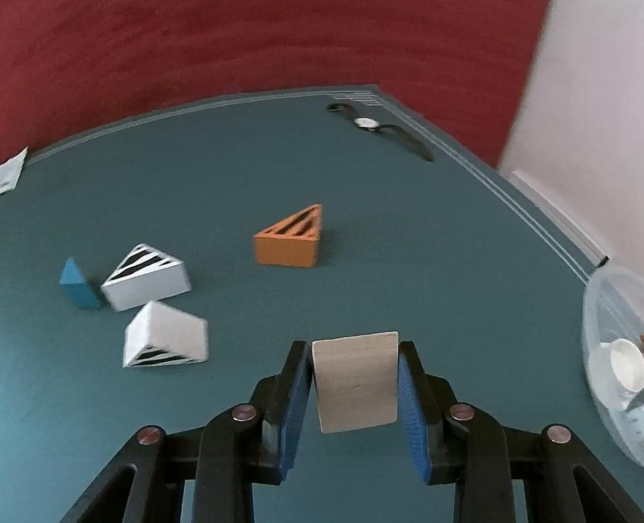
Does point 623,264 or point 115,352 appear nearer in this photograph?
point 115,352

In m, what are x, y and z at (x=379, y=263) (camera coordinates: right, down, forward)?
(0.044, 0.002, 0.250)

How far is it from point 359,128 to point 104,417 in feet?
1.37

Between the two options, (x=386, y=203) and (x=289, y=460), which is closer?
(x=289, y=460)

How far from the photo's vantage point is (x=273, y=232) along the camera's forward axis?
219 mm

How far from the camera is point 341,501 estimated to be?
0.441 feet

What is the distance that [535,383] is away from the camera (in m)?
0.18

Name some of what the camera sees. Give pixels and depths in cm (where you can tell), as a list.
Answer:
- pale wooden block [355,379]: 10.8 cm
- watch [370,123]: 41.6 cm
- green table [408,221]: 28.9 cm
- small blue wedge [75,286]: 17.7 cm
- clear bowl [614,295]
- orange wedge [290,240]: 21.9 cm

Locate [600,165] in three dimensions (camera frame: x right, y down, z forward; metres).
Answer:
(0.700, -0.253, 0.587)

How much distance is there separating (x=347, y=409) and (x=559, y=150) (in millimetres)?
940

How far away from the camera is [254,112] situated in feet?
1.39

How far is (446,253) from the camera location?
10.44 inches

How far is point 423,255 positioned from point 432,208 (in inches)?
2.80

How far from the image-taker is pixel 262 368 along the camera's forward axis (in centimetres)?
18.4

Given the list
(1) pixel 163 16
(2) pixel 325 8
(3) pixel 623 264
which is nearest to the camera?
(1) pixel 163 16

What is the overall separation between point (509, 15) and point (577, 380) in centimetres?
79.1

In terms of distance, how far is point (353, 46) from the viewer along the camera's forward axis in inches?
19.08

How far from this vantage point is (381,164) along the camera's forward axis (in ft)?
1.16
